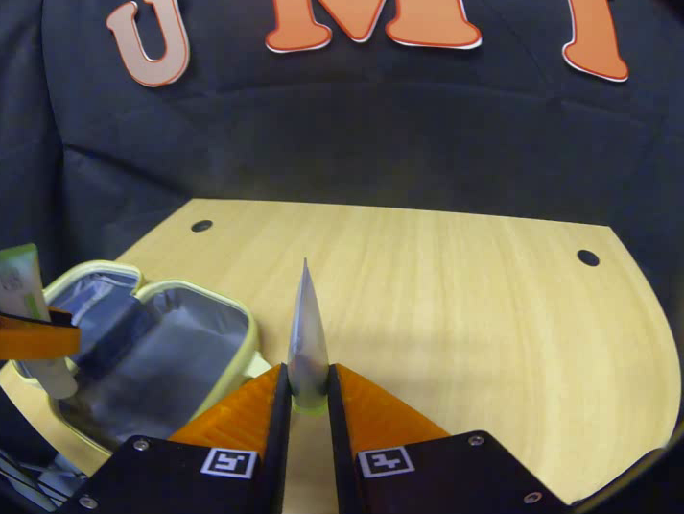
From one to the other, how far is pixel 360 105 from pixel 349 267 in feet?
1.09

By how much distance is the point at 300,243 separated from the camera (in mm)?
604

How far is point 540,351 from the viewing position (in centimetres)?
35.4

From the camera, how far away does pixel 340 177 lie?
0.64 metres

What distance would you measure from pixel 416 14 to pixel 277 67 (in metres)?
0.28

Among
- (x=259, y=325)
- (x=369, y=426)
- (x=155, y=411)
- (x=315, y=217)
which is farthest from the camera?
(x=315, y=217)

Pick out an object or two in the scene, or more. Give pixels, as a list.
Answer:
- pale tube (306, 335)

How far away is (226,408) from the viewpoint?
9.7cm

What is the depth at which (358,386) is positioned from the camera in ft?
0.40

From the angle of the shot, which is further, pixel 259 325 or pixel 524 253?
pixel 524 253

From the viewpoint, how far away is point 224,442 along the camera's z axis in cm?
7.5

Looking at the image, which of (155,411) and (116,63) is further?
(116,63)

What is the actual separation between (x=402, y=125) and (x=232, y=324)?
0.48m

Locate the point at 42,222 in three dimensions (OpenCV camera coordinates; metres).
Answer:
(-0.870, -0.097, 0.576)

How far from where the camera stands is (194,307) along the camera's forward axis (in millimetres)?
412

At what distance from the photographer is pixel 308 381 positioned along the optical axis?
125mm

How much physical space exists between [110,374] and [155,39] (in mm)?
713

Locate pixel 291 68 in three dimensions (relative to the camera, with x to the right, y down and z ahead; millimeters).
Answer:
(-80, -380, 451)
